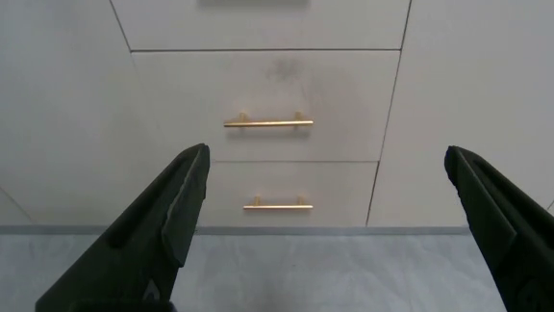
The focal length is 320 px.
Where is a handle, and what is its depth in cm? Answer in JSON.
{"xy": [255, 206], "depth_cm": 64.3}
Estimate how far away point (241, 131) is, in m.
0.539
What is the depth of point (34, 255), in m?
0.802
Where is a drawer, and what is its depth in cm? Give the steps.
Pixel: (187, 18)
Opposite edges: (119, 19), (405, 19)
Size in pixels = 405 - 119 = 286 px
Actual size: about 38.0 cm
Distance = focal length * actual size / size in pixels = 320 * 38.0 / 286 = 42.5 cm
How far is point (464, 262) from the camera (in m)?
0.754
